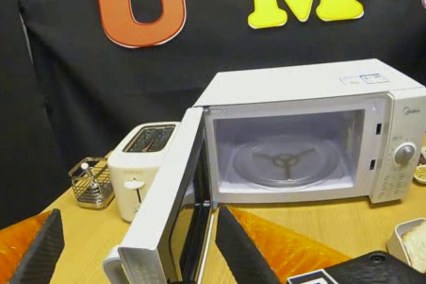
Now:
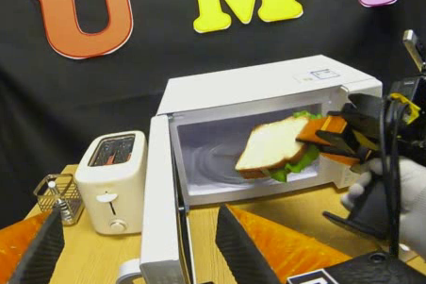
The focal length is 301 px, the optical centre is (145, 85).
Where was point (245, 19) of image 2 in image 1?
[302, 16]
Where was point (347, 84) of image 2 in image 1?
[394, 91]
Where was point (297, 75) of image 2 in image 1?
[344, 77]
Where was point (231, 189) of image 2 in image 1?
[263, 190]
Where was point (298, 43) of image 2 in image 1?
[357, 45]
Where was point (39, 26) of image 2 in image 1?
[95, 14]
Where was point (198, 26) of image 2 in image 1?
[252, 22]
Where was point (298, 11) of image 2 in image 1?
[358, 12]
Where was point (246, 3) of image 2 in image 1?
[304, 0]
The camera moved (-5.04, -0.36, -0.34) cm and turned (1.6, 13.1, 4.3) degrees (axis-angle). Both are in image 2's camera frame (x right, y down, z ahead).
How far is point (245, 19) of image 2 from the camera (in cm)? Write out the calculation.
In image 1: (302, 16)
Lens distortion: too large to triangulate
Depth by eye ~ 82.9 cm
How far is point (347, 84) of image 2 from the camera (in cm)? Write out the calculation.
In image 1: (394, 91)
Lens distortion: too large to triangulate
Depth by eye ~ 43.2 cm
